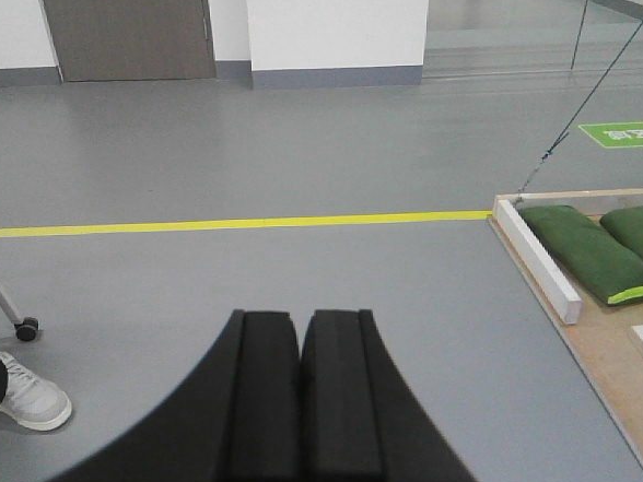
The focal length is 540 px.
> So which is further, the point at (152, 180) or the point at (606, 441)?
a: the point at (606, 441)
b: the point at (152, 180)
b
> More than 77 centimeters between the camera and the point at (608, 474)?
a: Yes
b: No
a
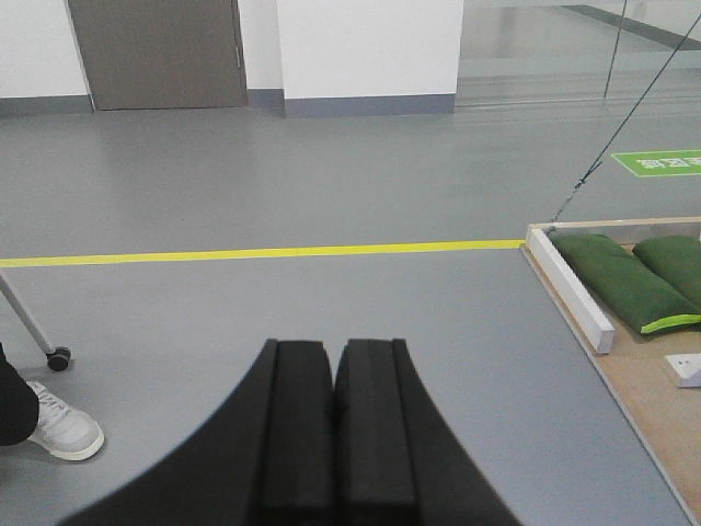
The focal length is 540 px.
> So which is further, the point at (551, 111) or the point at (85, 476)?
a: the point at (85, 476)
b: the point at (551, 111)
b
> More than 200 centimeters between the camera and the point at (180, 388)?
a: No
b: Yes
a
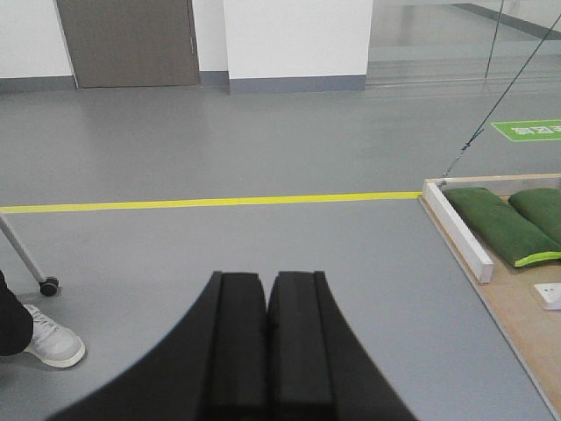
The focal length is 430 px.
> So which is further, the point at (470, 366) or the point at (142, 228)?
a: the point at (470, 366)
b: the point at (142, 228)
b
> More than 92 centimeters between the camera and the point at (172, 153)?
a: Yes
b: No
a
